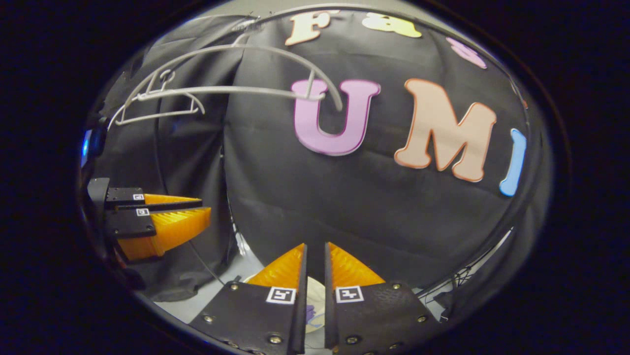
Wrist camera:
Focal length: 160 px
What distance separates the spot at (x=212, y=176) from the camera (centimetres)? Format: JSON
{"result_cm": 70.5}
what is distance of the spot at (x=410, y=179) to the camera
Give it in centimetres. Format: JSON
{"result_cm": 42.9}
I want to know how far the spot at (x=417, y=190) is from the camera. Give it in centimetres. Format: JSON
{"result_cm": 42.8}
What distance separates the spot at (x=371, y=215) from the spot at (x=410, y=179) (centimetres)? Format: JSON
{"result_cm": 19.2}
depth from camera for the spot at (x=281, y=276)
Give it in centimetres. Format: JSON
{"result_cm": 8.6}
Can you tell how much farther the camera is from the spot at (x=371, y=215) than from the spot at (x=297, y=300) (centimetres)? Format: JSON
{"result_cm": 45.2}
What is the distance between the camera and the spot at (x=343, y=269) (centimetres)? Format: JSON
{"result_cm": 9.4}
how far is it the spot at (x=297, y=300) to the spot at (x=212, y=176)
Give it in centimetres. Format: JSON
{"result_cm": 84.5}
